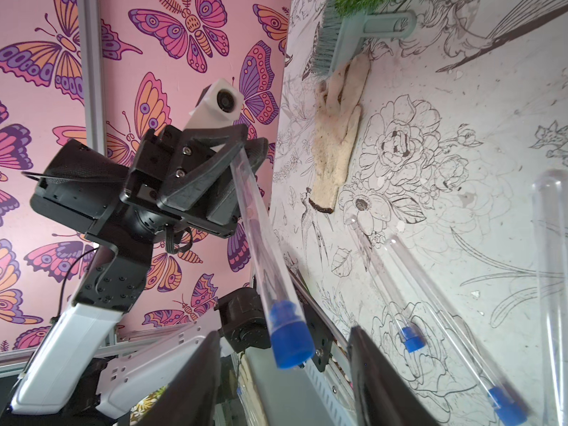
**Question:** The test tube seen at x=287, y=327 — depth (meters)? Leave out the unit.
**Answer:** 0.089

**Question:** The blue stopper seen at x=509, y=411 — depth (meters)? Leave out the unit.
**Answer:** 0.172

**Question:** The glove seen at x=339, y=110 — depth (meters)? Leave out the unit.
**Answer:** 0.348

**Question:** lateral delta fingertips to the blue stopper seen at x=509, y=411
[meters]
**Answer:** 0.160 to the right

**Question:** Operator question: how far should I jog the arm left/right and up/down to center on the glove seen at x=339, y=110 (meters)?
**Answer:** 0.076 to the right, then 0.052 up

